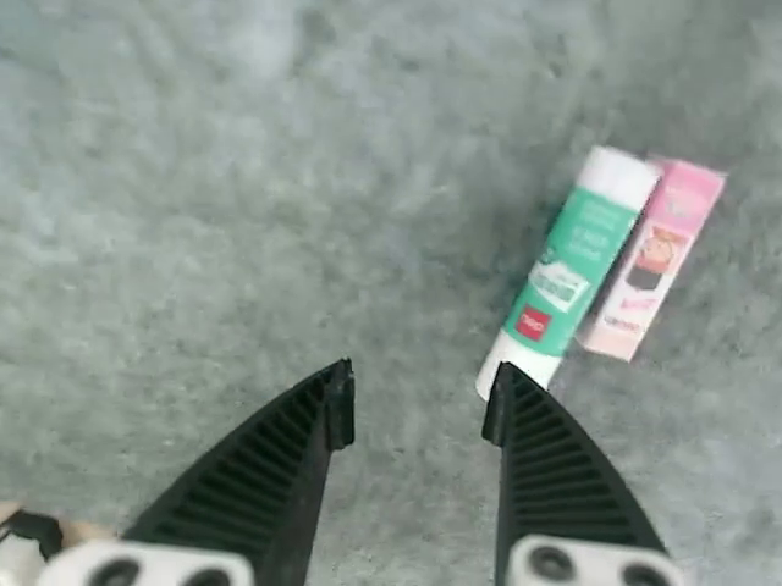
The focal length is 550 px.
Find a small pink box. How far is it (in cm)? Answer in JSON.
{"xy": [688, 189], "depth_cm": 16.0}
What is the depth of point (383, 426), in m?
0.192
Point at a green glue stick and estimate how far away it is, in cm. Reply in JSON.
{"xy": [606, 200], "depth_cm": 15.7}
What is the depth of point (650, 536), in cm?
7.9
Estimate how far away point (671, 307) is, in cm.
18.5
